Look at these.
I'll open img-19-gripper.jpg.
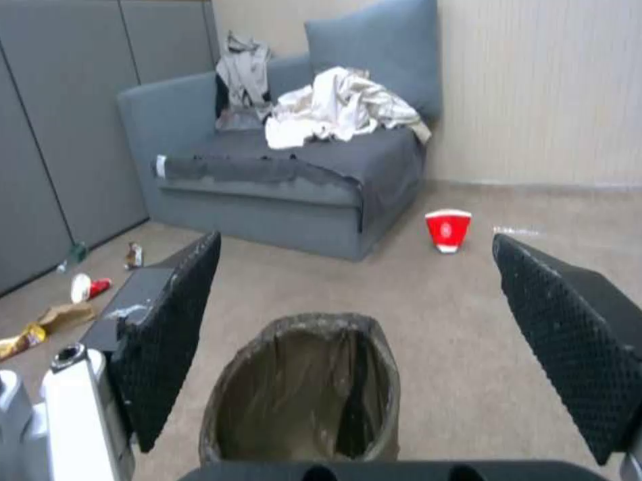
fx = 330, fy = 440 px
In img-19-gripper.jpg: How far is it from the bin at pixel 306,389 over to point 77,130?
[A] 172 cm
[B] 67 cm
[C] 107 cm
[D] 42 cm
[A]
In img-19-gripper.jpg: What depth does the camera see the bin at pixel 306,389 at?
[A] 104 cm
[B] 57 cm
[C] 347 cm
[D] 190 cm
[B]
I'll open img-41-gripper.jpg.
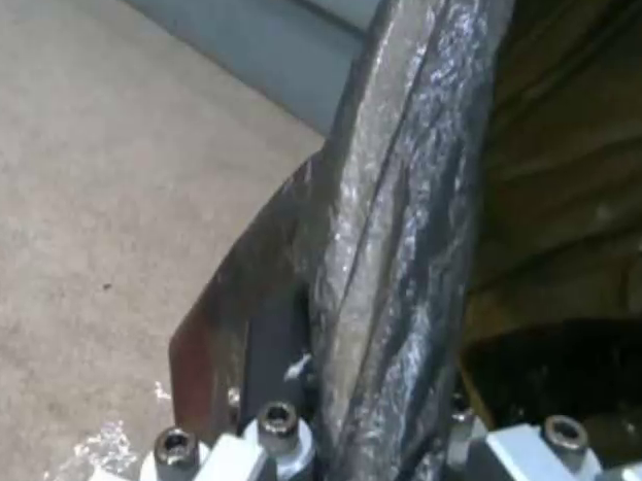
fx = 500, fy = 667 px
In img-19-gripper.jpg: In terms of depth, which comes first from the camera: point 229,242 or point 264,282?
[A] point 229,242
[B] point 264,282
[B]
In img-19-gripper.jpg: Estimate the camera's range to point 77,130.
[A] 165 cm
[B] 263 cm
[A]
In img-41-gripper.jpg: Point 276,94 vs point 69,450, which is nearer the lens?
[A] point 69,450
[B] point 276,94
[A]
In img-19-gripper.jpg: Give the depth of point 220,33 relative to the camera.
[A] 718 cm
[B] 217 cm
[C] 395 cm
[B]
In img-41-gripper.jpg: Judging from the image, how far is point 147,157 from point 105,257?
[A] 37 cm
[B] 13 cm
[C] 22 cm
[C]
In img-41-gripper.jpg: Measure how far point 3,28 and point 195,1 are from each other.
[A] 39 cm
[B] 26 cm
[A]
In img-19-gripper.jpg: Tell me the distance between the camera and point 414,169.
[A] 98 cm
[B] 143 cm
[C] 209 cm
[B]
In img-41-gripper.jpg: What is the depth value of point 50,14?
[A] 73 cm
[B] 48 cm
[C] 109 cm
[C]
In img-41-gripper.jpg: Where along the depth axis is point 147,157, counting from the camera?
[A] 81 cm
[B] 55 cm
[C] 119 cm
[A]
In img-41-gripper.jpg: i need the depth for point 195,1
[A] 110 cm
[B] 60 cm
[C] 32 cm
[A]
